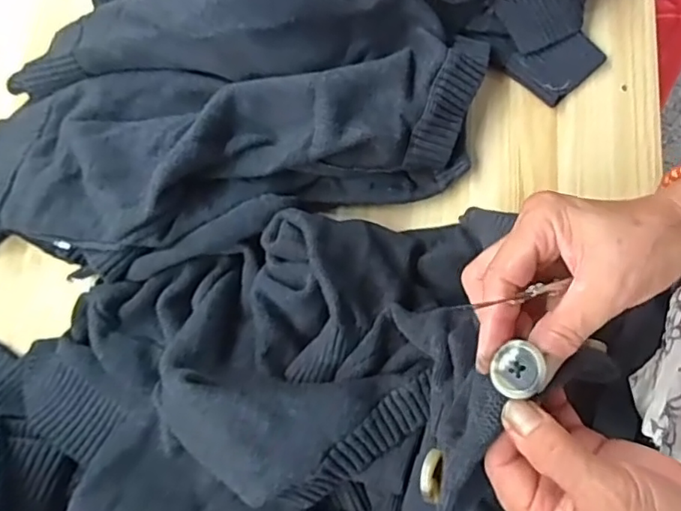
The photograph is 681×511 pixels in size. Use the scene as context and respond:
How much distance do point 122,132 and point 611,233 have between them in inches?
18.75

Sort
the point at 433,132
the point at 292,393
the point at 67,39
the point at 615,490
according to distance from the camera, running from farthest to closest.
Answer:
the point at 67,39 > the point at 433,132 > the point at 292,393 > the point at 615,490

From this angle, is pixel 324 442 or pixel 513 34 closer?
pixel 324 442

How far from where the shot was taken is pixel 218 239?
0.58 m

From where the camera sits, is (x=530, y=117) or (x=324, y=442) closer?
(x=324, y=442)

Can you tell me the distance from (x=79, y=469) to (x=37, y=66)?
390 mm

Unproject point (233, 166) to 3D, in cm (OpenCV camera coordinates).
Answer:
(-9.5, -8.5, 58.6)

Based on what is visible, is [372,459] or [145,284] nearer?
[372,459]

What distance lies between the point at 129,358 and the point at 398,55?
0.36 m

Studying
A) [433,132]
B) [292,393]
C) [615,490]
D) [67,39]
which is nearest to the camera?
[615,490]

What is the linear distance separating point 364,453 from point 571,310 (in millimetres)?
299

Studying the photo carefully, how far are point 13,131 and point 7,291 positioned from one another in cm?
15.9

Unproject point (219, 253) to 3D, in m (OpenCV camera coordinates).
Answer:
(-0.107, -0.004, 0.595)

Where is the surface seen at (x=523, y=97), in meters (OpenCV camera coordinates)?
(0.193, -0.167, 0.588)

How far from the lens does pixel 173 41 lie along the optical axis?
57.1cm

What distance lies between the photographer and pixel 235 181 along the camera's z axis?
581 millimetres

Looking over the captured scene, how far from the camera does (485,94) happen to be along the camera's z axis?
0.59 m

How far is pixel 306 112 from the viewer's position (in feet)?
1.84

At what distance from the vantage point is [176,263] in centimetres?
58.2

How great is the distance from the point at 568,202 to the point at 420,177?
0.32m

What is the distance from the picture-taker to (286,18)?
54.3 centimetres

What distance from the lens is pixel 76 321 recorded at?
0.61 metres

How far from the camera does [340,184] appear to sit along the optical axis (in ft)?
1.94
